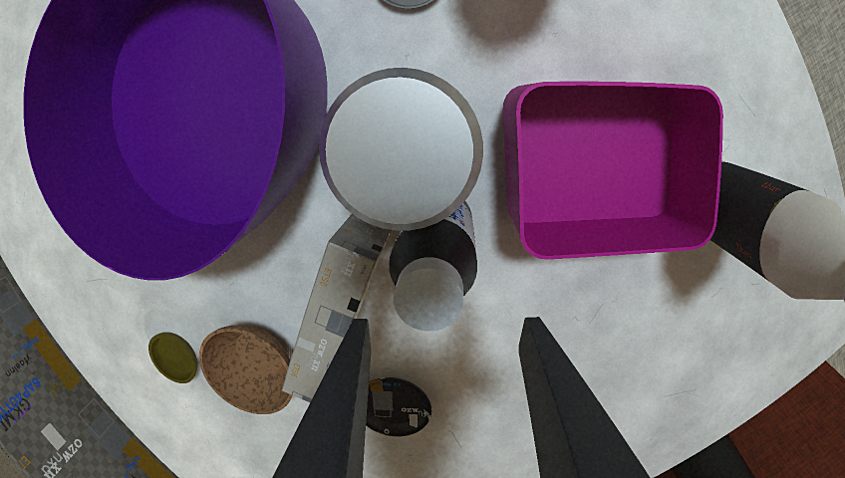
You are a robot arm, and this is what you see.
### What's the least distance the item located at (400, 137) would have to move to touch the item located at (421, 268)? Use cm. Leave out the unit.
0.8

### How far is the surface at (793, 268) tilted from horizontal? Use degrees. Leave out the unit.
66

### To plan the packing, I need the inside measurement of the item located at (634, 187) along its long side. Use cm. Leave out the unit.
11.8

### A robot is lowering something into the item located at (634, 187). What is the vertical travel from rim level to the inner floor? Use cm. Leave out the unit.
6.4

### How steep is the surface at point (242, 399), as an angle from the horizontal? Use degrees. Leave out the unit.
70

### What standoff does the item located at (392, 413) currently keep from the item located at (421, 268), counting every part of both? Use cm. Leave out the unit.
10.9

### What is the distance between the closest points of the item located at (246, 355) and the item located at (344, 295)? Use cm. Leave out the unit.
0.5

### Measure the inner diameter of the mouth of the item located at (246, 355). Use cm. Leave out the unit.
7.8

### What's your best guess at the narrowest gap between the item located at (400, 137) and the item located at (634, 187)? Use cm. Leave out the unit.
2.0

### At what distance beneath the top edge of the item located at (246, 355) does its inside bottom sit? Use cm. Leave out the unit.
3.1

